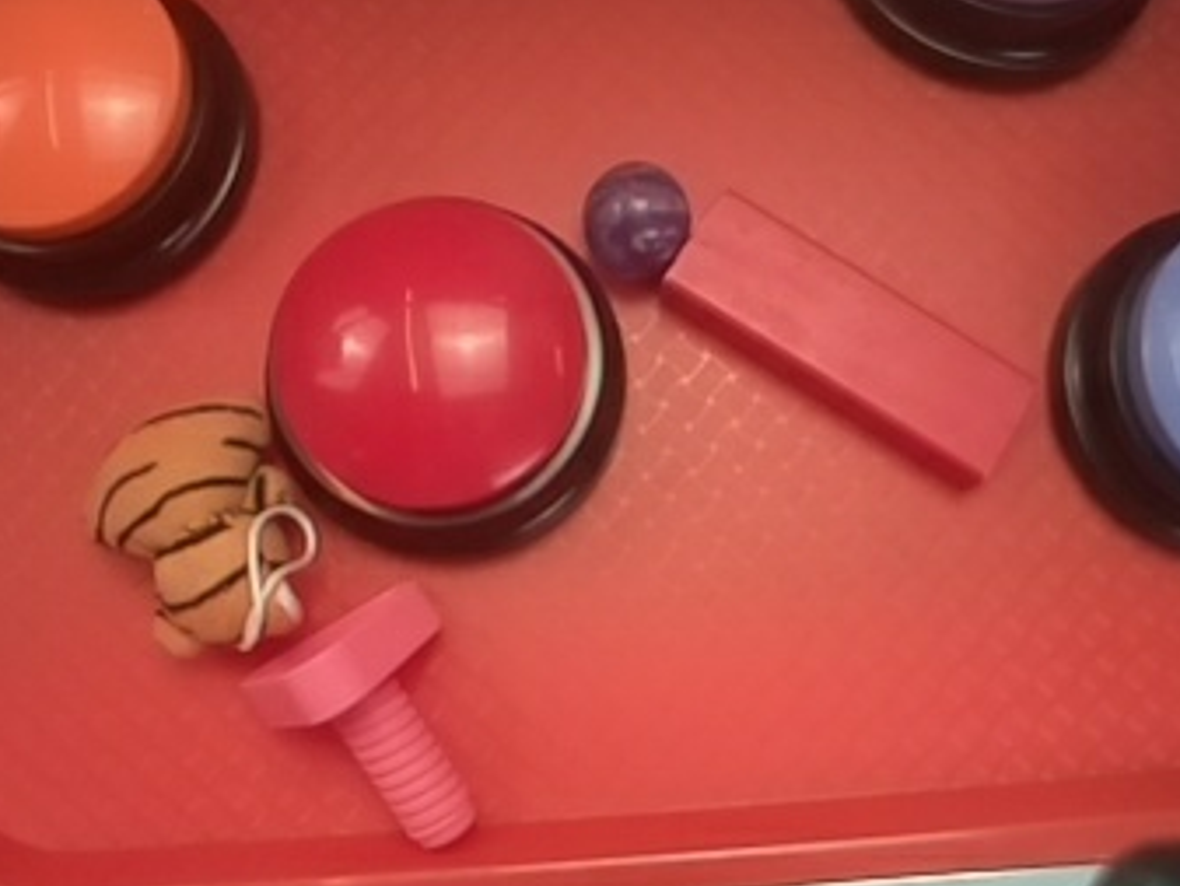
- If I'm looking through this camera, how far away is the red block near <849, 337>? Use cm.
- Around 27.6 centimeters
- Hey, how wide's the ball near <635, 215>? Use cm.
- Around 2.4 centimeters
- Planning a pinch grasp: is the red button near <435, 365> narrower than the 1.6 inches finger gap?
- No
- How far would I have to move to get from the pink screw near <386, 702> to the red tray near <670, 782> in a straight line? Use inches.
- Around 2.8 inches
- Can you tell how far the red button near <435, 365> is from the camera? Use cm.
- Around 25.1 centimeters
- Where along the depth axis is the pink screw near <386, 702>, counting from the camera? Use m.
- Around 0.268 meters
